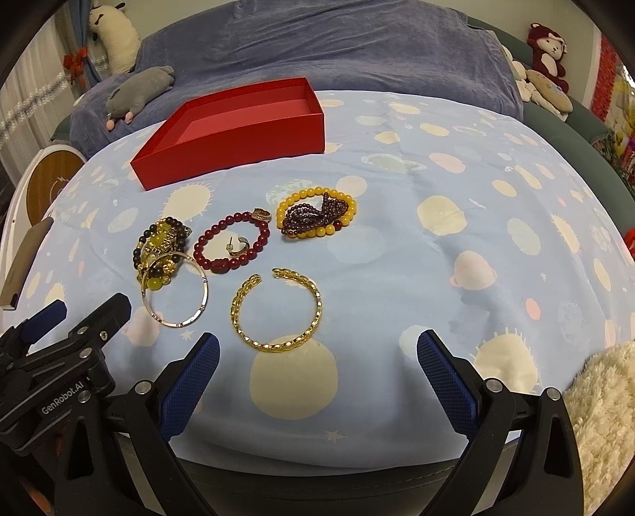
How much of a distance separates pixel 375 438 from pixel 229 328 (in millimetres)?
112

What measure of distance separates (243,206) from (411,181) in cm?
16.6

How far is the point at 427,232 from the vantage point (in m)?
0.186

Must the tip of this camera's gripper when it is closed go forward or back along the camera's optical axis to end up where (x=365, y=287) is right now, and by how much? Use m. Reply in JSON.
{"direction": "forward", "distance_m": 0.033}

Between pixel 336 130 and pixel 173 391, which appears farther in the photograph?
pixel 336 130

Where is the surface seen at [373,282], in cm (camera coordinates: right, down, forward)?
(3.7, 1.0, 16.4)

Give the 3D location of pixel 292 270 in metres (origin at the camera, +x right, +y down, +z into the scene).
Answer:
(-0.019, 0.002, 0.174)

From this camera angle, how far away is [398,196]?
21.3cm

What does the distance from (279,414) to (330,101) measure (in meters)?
0.475

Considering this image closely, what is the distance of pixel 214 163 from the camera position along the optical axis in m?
0.249

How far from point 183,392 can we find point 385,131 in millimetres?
356

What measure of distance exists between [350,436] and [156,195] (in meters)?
0.312

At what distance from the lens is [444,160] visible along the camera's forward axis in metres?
0.253

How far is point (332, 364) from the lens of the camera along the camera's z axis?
0.135 meters

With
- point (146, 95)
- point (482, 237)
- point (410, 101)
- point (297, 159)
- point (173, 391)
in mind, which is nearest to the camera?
point (173, 391)

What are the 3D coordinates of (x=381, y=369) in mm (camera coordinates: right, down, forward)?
(36, 59, 131)

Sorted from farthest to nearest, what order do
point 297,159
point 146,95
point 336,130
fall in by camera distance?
point 146,95
point 336,130
point 297,159

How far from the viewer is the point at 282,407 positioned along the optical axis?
121 millimetres

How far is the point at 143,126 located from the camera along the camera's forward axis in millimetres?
737

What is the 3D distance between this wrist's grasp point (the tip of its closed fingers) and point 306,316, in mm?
27

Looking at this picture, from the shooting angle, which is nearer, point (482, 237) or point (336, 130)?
point (482, 237)

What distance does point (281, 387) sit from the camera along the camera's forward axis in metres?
0.128

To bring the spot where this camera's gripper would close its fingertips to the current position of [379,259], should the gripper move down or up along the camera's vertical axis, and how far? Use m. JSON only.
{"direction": "up", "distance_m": 0.042}

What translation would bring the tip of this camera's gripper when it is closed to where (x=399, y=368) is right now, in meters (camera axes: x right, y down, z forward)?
(0.046, 0.023, 0.001)

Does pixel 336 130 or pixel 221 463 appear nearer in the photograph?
pixel 221 463

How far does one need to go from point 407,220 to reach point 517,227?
12.8cm

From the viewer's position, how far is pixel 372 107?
0.358m
